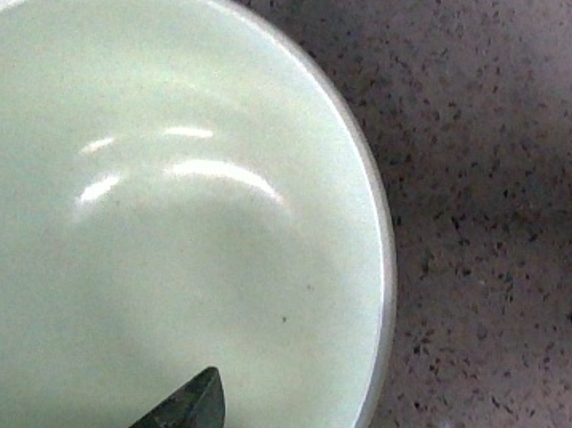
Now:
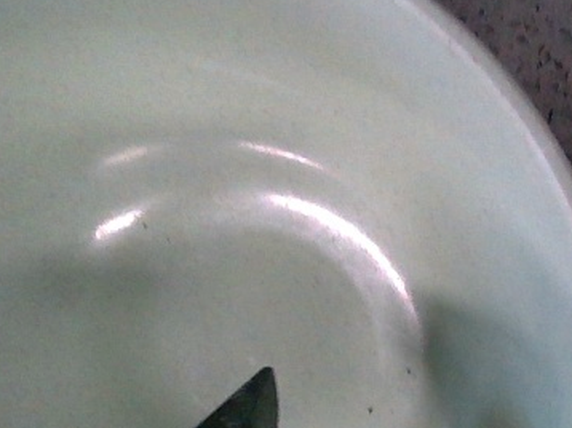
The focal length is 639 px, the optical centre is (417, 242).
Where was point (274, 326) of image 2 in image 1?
[213, 267]
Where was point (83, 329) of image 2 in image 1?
[76, 281]
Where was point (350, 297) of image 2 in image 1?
[267, 241]
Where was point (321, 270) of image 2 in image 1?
[245, 223]
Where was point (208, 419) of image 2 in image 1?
on the gripper
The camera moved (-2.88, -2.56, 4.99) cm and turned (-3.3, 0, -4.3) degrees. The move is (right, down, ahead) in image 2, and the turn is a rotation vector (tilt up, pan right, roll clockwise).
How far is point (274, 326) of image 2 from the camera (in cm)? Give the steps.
Match in image 1: (213, 267)
Lens distortion: small
With the camera's turn undone = (213, 267) rotated by (3.3, 0, 4.3) degrees = (213, 215)
Parallax in y = 215 - 326 = -111 px
Pixels from centre = 215 - 242 = -27 px
Depth = (focal length * move down - pixels from centre * move ahead) / parallax = (639 * (-2.56) - (-27) * 4.99) / (-111) = (-1635.84 - (-134.73)) / (-111) = -1501.11 / (-111) = 13.5 cm
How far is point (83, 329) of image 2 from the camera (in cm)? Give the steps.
Match in image 1: (76, 281)
Lens distortion: small
With the camera's turn undone = (76, 281) rotated by (3.3, 0, 4.3) degrees = (76, 219)
Parallax in y = 219 - 329 = -110 px
Pixels from centre = 219 - 242 = -23 px
Depth = (focal length * move down - pixels from centre * move ahead) / parallax = (639 * (-2.56) - (-23) * 4.99) / (-110) = (-1635.84 - (-114.77)) / (-110) = -1521.07 / (-110) = 13.8 cm
